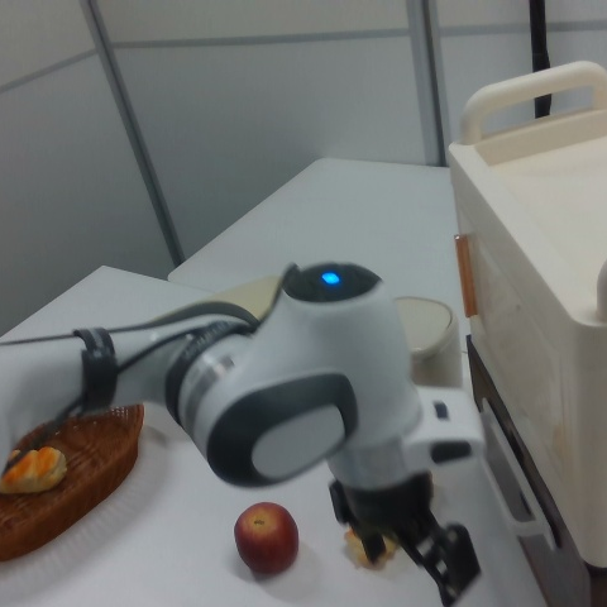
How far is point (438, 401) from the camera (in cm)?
62.4
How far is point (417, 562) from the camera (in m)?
0.666
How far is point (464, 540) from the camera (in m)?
0.639
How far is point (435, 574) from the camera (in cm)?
66.7
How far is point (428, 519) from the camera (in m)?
0.651
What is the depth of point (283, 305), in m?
0.537
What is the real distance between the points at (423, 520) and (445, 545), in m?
0.028
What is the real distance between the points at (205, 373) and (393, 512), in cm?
20.7
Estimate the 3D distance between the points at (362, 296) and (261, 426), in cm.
11.2
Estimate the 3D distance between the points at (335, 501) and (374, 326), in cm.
25.8
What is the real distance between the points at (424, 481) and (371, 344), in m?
0.163
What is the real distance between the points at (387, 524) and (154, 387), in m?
0.223
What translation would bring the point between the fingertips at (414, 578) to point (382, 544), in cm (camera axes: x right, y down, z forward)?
-2.7, -2.4, 2.7
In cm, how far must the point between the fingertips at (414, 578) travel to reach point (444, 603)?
4.7
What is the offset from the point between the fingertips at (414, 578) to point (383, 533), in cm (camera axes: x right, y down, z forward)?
-3.3, -5.4, -3.5
